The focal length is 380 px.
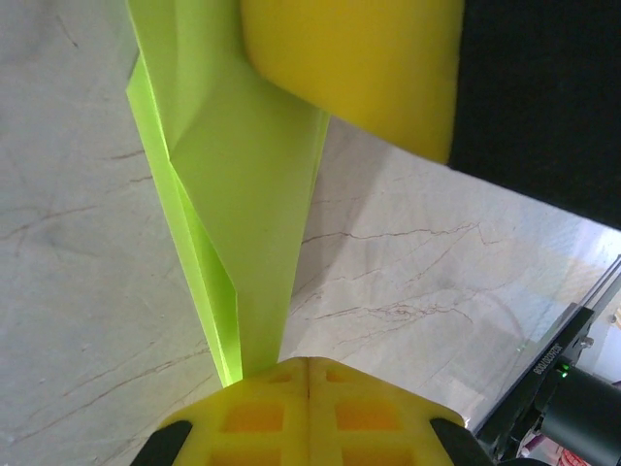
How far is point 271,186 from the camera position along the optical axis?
75 millimetres

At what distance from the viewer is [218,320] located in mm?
79

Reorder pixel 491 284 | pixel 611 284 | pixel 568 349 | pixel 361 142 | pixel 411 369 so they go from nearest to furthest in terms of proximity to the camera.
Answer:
pixel 361 142
pixel 411 369
pixel 491 284
pixel 568 349
pixel 611 284

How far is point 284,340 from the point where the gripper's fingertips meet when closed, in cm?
1.1

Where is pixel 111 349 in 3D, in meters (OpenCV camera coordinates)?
(-0.035, 0.021, 0.068)

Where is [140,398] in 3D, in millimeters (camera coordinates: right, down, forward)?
(-33, 33, 75)

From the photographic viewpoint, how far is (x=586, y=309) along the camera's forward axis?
0.37 metres

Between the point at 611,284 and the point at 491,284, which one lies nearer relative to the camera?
the point at 491,284

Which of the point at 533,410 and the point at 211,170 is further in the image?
the point at 533,410

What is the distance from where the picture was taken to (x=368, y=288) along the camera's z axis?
0.11 metres

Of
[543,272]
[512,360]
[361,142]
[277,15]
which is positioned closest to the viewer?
[277,15]

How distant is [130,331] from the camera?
69 mm

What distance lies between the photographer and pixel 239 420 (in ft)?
0.23

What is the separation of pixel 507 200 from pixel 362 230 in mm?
93

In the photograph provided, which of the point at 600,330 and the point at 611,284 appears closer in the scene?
the point at 611,284

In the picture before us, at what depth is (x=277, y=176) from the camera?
0.07 metres

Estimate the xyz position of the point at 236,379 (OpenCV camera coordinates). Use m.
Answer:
(-0.016, 0.033, 0.086)

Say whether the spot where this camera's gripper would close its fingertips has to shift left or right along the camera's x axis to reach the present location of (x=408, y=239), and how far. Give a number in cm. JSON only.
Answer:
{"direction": "right", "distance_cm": 3.2}

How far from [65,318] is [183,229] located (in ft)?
0.08

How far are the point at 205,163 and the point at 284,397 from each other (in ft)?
0.15

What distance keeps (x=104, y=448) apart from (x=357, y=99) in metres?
0.08

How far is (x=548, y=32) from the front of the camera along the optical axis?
3.7 cm

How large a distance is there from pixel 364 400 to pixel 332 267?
0.04 m

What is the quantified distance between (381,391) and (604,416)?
305 mm

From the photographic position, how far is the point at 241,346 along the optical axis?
8.1 centimetres

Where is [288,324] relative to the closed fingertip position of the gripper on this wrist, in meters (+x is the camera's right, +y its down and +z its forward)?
(-0.005, -0.012, 0.004)

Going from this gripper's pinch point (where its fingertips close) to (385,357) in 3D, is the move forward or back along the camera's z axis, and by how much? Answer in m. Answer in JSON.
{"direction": "forward", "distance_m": 0.043}
